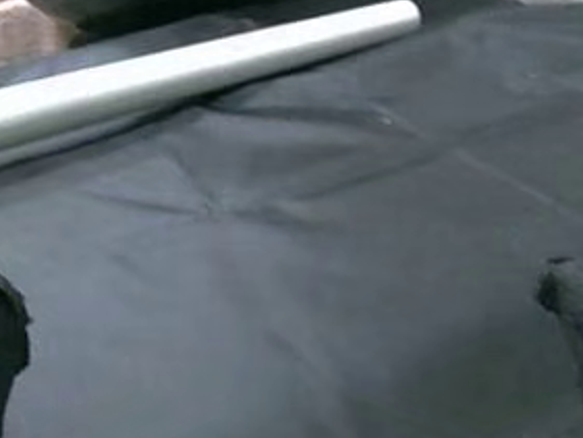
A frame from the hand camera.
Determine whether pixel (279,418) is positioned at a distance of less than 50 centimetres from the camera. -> yes
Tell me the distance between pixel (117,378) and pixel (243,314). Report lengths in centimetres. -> 5.8 centimetres
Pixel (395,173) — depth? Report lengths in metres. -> 0.445 metres
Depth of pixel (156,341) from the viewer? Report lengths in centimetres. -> 33.5 centimetres
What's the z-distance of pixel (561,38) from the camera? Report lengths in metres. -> 0.594 metres
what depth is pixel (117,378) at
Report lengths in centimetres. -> 31.7 centimetres
